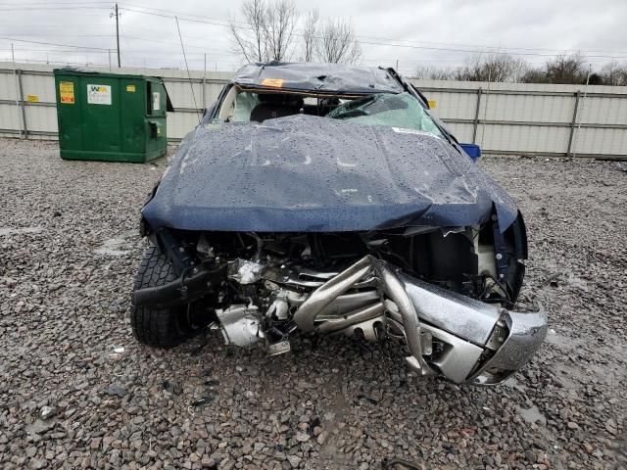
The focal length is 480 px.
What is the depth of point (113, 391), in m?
2.38
